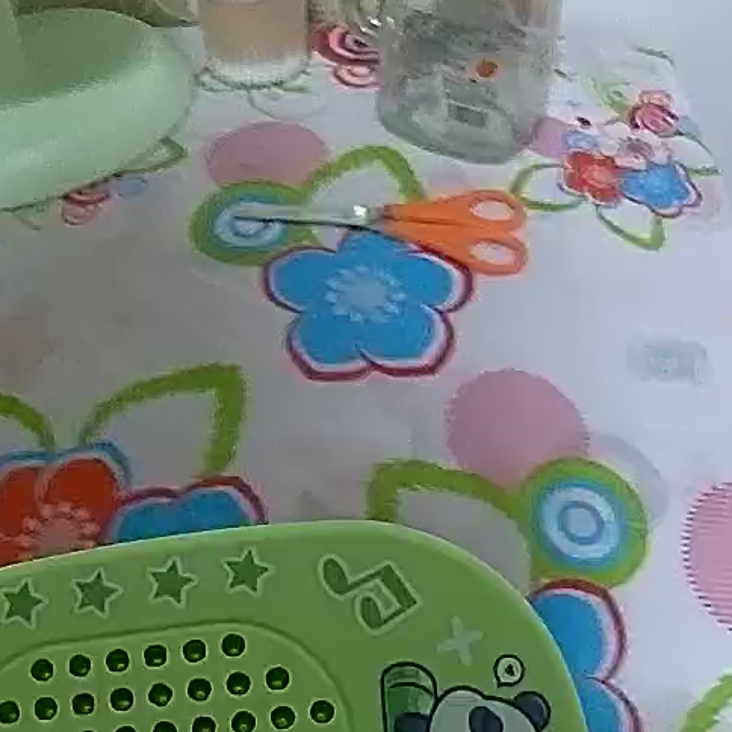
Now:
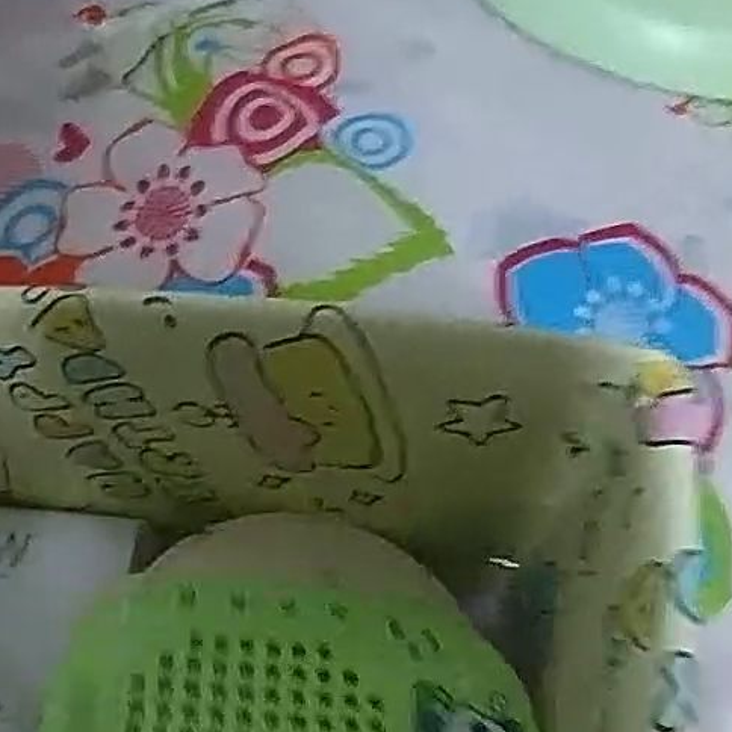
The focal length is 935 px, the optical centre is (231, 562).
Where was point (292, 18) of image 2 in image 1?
out of view
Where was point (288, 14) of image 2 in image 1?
out of view
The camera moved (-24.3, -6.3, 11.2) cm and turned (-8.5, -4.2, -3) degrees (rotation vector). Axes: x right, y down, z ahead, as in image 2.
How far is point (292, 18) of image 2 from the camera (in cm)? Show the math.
In image 1: out of view, so can't triangulate
Depth by eye ≈ 31.2 cm
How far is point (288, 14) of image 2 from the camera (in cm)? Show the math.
In image 1: out of view, so can't triangulate
Depth by eye ≈ 31.3 cm
